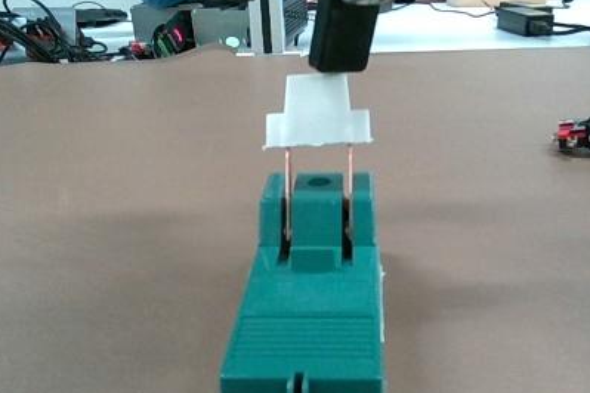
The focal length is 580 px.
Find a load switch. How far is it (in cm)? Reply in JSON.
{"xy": [305, 321], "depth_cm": 16.7}
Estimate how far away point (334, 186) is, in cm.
20.9
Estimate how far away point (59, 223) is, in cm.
30.4
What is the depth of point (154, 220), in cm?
30.3
